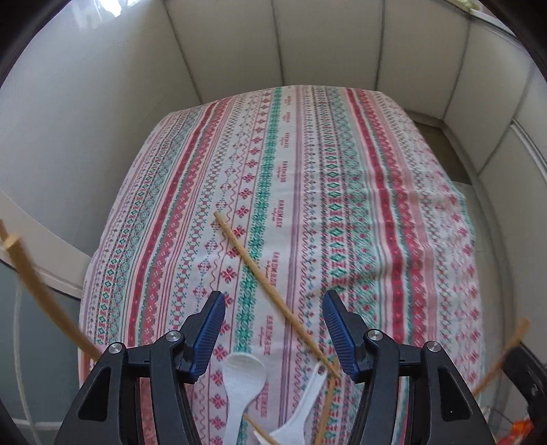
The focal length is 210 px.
front-most of the point at x=394, y=230, the point at x=234, y=339:
point at x=234, y=339
the white spoon at x=242, y=376/the point at x=376, y=398 closer to camera:
point at x=376, y=398
camera range to the point at x=366, y=216 (inches):
10
camera range to the point at x=96, y=189 (inches):
14
deeper object, the point at x=284, y=159 vs the point at x=300, y=109:
point at x=300, y=109
